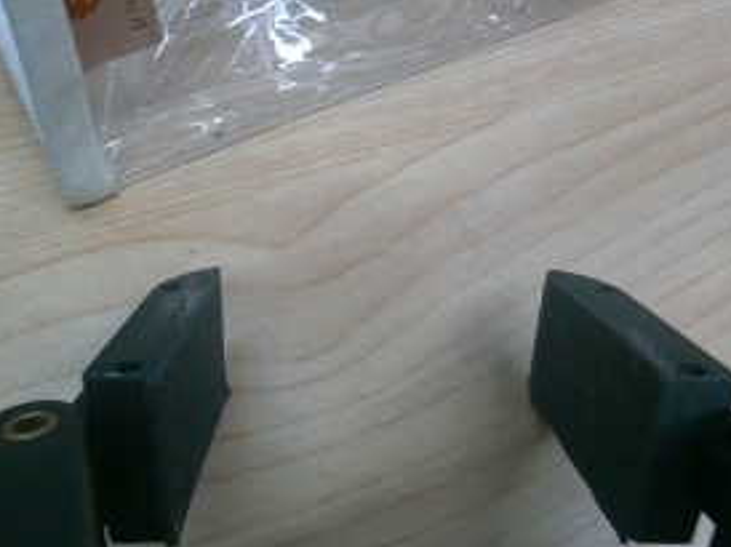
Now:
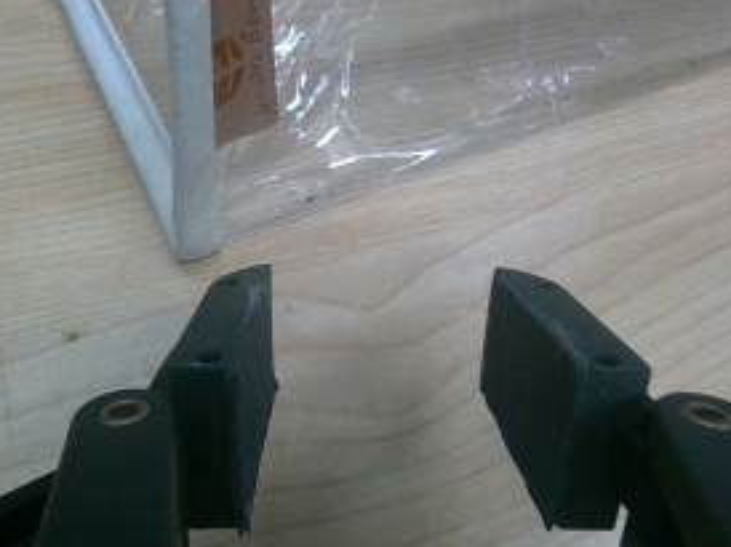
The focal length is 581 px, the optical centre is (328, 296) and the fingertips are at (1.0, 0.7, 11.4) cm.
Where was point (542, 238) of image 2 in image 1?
[479, 161]
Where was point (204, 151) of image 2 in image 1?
[65, 71]
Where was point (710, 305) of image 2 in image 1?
[671, 223]
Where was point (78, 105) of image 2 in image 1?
out of view
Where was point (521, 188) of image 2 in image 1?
[456, 108]
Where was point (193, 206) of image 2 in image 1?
[68, 139]
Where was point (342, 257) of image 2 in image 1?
[253, 193]
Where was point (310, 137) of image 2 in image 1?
[213, 65]
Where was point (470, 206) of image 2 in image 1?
[398, 131]
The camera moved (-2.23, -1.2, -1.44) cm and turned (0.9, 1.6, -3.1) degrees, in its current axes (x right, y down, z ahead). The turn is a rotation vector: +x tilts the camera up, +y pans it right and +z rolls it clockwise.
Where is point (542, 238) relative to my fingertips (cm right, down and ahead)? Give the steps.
Match in image 1: (479, 161)
Lens distortion: small
Corrected for the turn = (479, 161) rotated by (-0.9, -1.6, 3.1) degrees = (468, 179)
Parallax in x = 468 - 542 = -74 px
Pixels from centre = 468 - 328 = 140 px
Depth = (focal length * move right - pixels from centre * move ahead) / parallax = (581 * (-2.23) - 140 * (-1.44)) / (-74) = (-1295.63 - (-201.6)) / (-74) = -1094.03 / (-74) = 14.8 cm
Right of the camera = (x - centre x) * depth / focal length = (542 - 328) * 14.8 / 581 = 5.5 cm
Down from the camera = (y - centre y) * depth / focal length = (238 - 296) * 14.8 / 581 = -1.5 cm
From the fingertips = (right, down, depth) - fingertips = (5.5, -1.5, 14.8) - (1.0, 0.7, 11.4) = (4.5, -2.2, 3.4) cm
Would closing now pinch that exact spot? no
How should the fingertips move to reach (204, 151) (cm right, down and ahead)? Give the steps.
Match in image 1: (65, 71)
Lens distortion: small
Corrected for the turn = (65, 71) rotated by (-0.9, -1.6, 3.1) degrees = (59, 64)
Parallax in x = 59 - 204 = -145 px
Pixels from centre = 59 - 328 = -269 px
Depth = (focal length * move right - pixels from centre * move ahead) / parallax = (581 * (-2.23) - (-269) * (-1.44)) / (-145) = (-1295.63 - 387.36) / (-145) = -1682.99 / (-145) = 11.6 cm
Right of the camera = (x - centre x) * depth / focal length = (204 - 328) * 11.6 / 581 = -2.5 cm
Down from the camera = (y - centre y) * depth / focal length = (151 - 296) * 11.6 / 581 = -2.9 cm
From the fingertips = (right, down, depth) - fingertips = (-2.5, -2.9, 11.6) - (1.0, 0.7, 11.4) = (-3.5, -3.6, 0.2) cm
Would closing now pinch that exact spot? no
